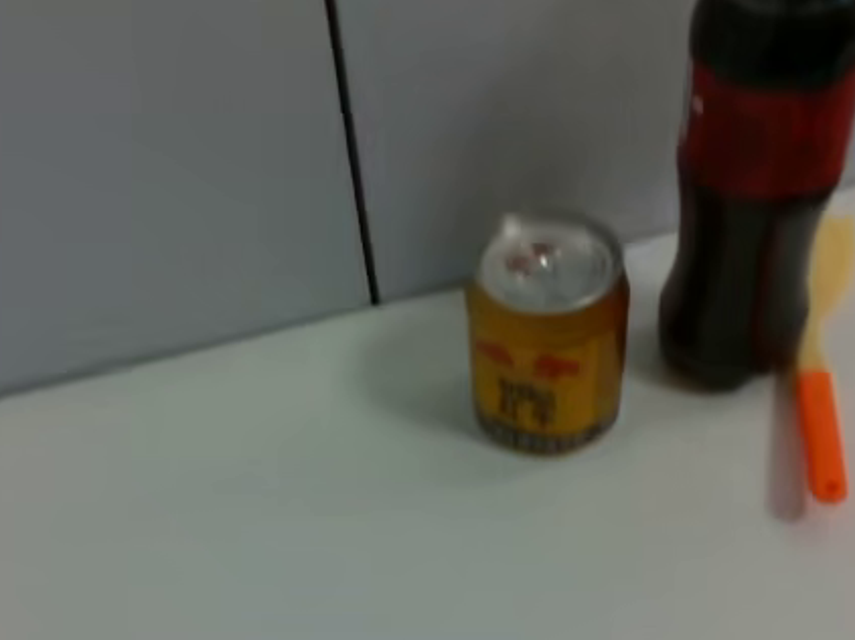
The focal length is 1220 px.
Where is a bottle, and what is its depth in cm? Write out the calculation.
Pixel: (781, 49)
Edges: (679, 174), (832, 191)
Span in the image = sqrt((832 - 679)^2 + (191 - 174)^2) = 154 px
Actual span: about 5.1 cm
Depth = focal length * actual span / span in the image = 1220 * 5.1 / 154 = 40.4 cm
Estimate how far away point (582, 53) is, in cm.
48.0
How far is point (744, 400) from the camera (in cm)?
48.8
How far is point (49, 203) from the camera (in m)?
0.464
